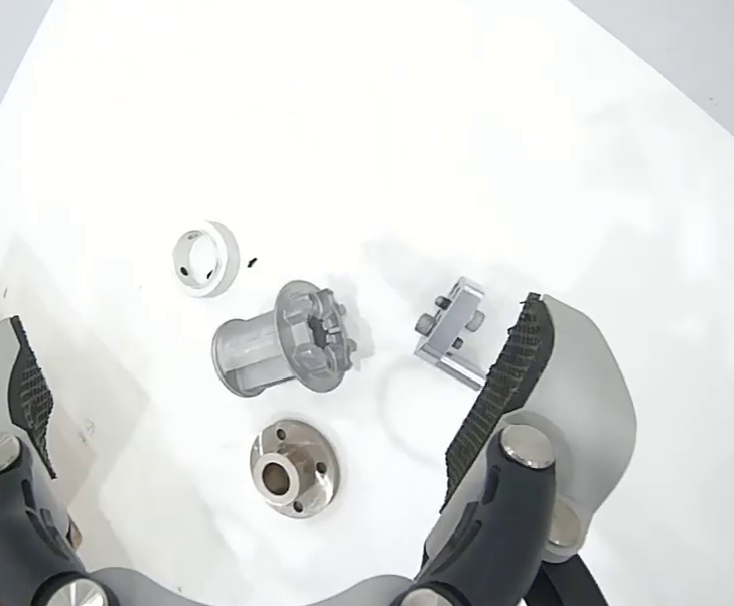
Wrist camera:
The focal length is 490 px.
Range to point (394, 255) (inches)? approximately 10.4 inches
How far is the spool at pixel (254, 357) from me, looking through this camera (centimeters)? approximately 25.4 centimeters
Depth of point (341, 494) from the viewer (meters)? approximately 0.280 meters
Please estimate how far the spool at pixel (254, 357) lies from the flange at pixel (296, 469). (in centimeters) approximately 6.8 centimeters
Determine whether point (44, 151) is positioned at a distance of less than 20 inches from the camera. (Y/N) Y
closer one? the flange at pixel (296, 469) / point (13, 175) the flange at pixel (296, 469)
